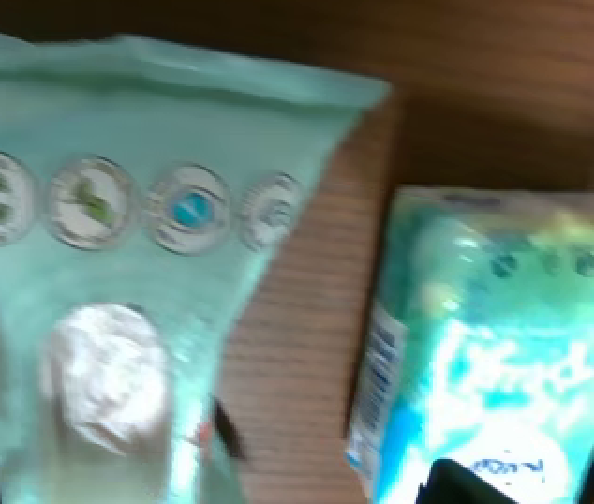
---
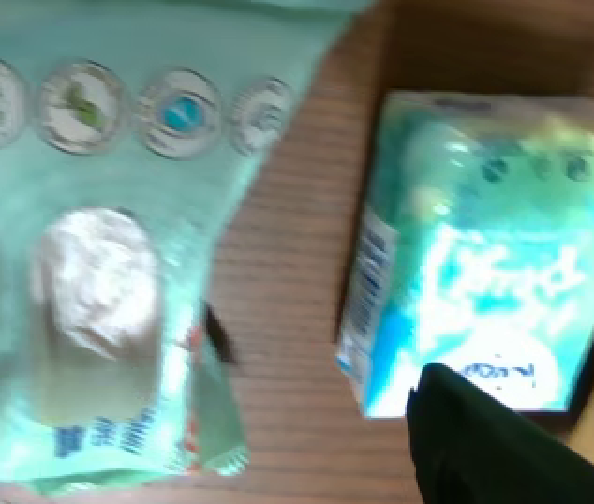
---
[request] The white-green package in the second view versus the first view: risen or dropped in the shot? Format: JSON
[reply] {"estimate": "risen"}
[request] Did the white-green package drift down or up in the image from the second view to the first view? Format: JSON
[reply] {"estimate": "down"}
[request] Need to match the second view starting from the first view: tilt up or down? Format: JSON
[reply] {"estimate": "down"}
